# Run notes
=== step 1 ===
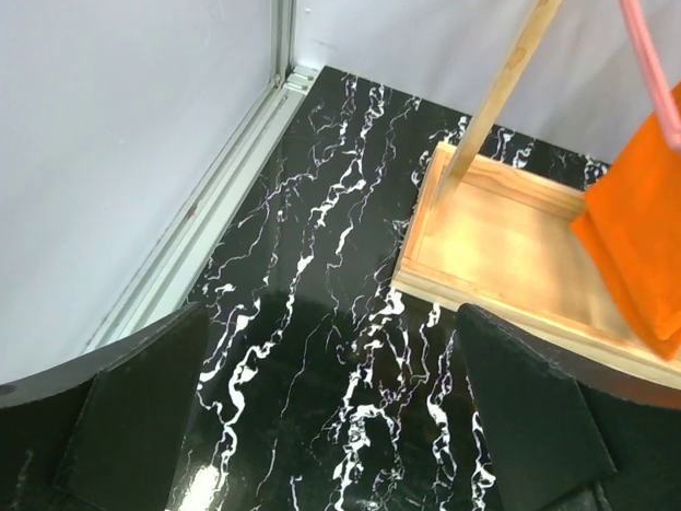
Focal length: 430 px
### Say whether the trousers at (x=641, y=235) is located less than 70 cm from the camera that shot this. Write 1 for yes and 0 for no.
1

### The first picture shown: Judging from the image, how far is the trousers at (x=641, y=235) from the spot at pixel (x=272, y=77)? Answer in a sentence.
The 3D distance between the trousers at (x=641, y=235) and the spot at pixel (x=272, y=77) comes to 61.3 cm.

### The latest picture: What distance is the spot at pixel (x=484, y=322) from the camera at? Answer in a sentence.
Seen from the camera, the spot at pixel (x=484, y=322) lies at a depth of 12.4 cm.

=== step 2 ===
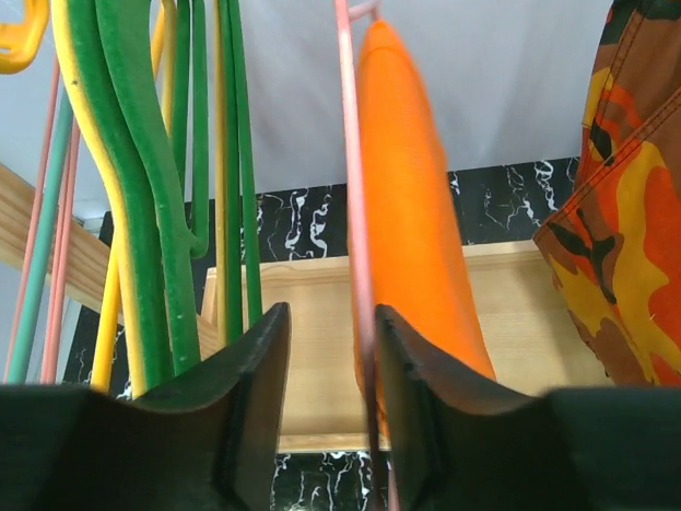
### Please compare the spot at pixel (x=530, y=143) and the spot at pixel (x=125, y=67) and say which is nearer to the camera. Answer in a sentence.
Of the spot at pixel (x=125, y=67) and the spot at pixel (x=530, y=143), the one nearer the lens is the spot at pixel (x=125, y=67).

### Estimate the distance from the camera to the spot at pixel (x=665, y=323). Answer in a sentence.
The distance from the camera to the spot at pixel (x=665, y=323) is 30.5 cm.

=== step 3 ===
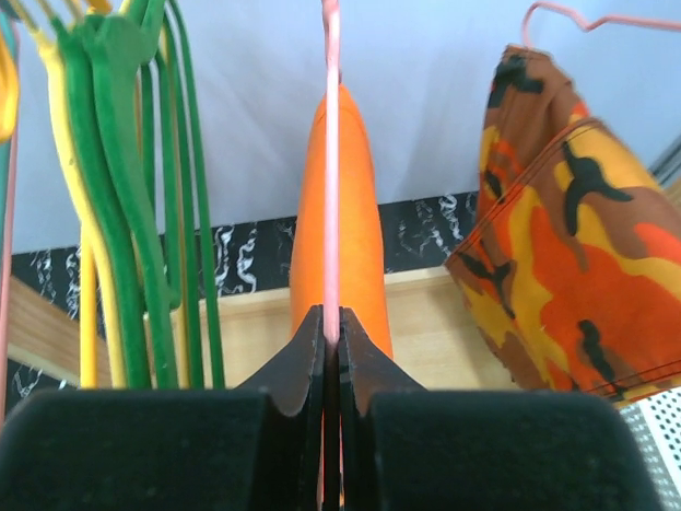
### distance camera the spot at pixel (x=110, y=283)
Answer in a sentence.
The distance between the lens and the spot at pixel (x=110, y=283) is 15.8 cm.

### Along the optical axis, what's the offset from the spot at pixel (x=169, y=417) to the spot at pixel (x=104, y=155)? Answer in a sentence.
Seen from the camera, the spot at pixel (x=104, y=155) lies further off than the spot at pixel (x=169, y=417) by about 12.0 cm.

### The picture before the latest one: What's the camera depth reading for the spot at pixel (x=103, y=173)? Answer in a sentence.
In camera coordinates, the spot at pixel (x=103, y=173) has a depth of 13.6 cm.

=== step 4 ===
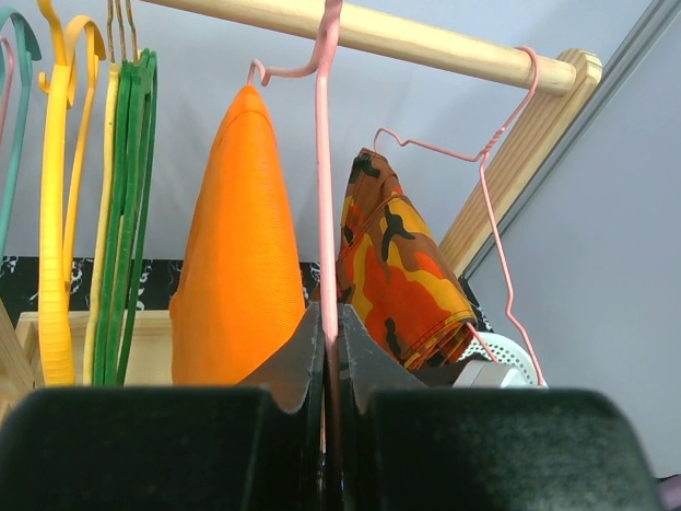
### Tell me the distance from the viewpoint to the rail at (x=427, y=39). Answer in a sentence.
From the lens, the rail at (x=427, y=39) is about 32.5 cm away.

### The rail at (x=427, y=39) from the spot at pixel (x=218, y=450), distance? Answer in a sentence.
The estimated distance from the spot at pixel (x=218, y=450) to the rail at (x=427, y=39) is 35.2 cm.

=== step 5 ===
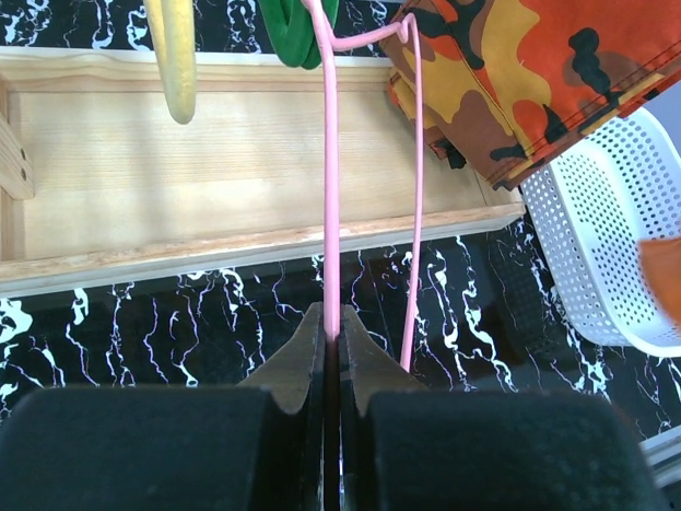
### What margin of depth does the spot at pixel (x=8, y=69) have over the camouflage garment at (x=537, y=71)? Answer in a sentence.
Measured from the camera, the spot at pixel (x=8, y=69) sits behind the camouflage garment at (x=537, y=71) by 6.5 cm.

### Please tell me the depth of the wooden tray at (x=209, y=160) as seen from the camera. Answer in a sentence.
The wooden tray at (x=209, y=160) lies at roughly 47.9 cm from the camera.

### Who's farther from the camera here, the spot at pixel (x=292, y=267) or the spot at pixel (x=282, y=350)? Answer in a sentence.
Between the spot at pixel (x=292, y=267) and the spot at pixel (x=282, y=350), the object deeper in the scene is the spot at pixel (x=292, y=267).

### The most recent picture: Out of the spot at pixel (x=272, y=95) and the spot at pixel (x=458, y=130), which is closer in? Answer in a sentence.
For the spot at pixel (x=272, y=95) versus the spot at pixel (x=458, y=130), closer to the camera is the spot at pixel (x=458, y=130).

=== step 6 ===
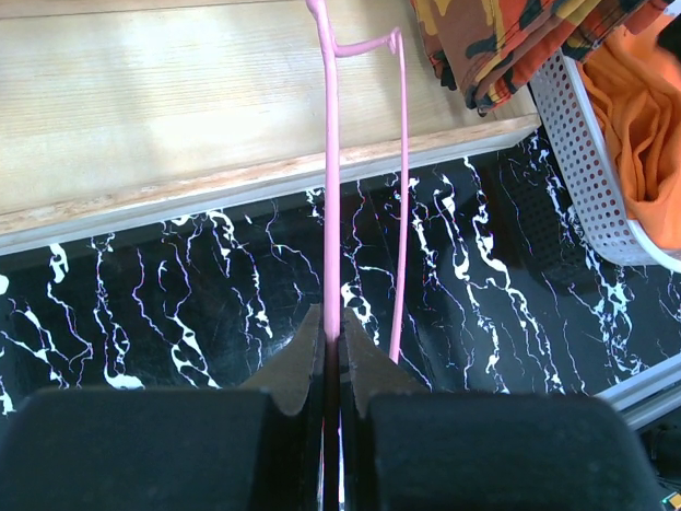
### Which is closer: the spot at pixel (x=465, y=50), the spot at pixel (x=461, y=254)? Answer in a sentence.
Of the spot at pixel (x=461, y=254) and the spot at pixel (x=465, y=50), the one nearer the lens is the spot at pixel (x=465, y=50).

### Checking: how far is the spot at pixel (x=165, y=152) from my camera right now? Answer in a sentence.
The camera is separated from the spot at pixel (x=165, y=152) by 40.5 cm.

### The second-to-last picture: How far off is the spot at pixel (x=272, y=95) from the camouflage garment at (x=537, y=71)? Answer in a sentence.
Measured point to point, the camouflage garment at (x=537, y=71) and the spot at pixel (x=272, y=95) are 31.1 cm apart.

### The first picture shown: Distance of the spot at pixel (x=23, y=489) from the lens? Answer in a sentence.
The distance from the camera to the spot at pixel (x=23, y=489) is 6.4 cm.

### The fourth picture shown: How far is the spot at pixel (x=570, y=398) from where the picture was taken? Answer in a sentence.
The camera sees the spot at pixel (x=570, y=398) at a depth of 3.4 cm.

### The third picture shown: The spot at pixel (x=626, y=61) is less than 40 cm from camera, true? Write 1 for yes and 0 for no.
0

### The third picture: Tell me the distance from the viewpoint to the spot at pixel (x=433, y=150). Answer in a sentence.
The camera sees the spot at pixel (x=433, y=150) at a depth of 64.0 cm.

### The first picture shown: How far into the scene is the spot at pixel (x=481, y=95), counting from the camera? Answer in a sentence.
The range from the camera to the spot at pixel (x=481, y=95) is 72.7 cm.

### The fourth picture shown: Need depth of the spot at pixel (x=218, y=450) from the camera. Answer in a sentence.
The estimated depth of the spot at pixel (x=218, y=450) from the camera is 3.1 cm.

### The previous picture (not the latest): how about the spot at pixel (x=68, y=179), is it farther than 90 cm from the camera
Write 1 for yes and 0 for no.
0

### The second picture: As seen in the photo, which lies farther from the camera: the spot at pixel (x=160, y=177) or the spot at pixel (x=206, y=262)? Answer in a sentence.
Ranking the spot at pixel (x=160, y=177) and the spot at pixel (x=206, y=262) by depth, the farther comes out as the spot at pixel (x=206, y=262).

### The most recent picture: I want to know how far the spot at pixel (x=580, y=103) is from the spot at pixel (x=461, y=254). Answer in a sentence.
The distance from the spot at pixel (x=580, y=103) to the spot at pixel (x=461, y=254) is 20.2 cm.

